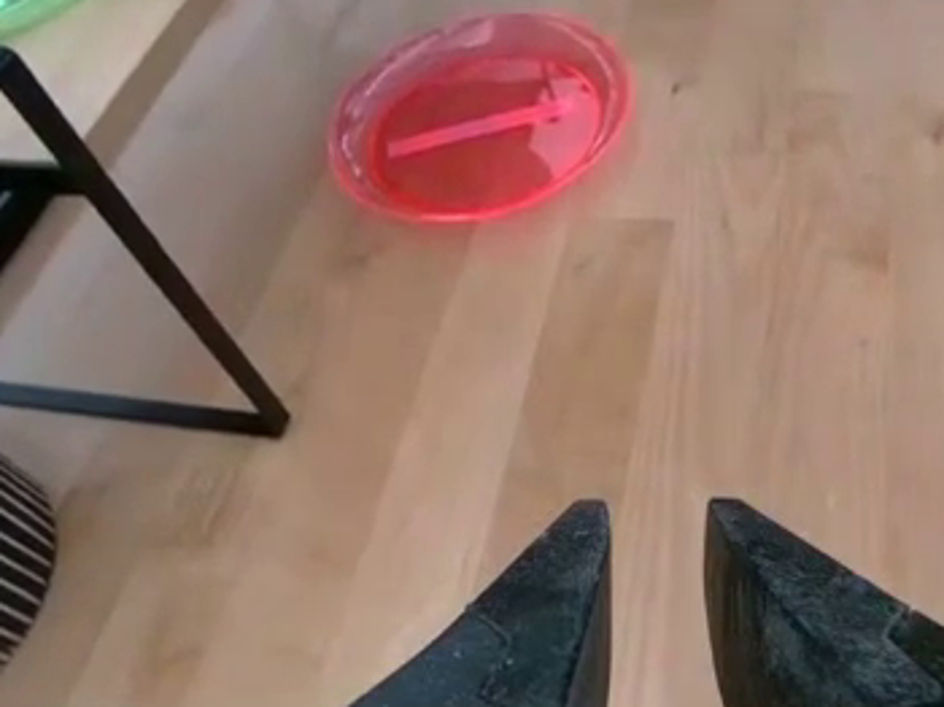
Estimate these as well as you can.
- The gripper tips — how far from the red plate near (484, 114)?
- 393 millimeters
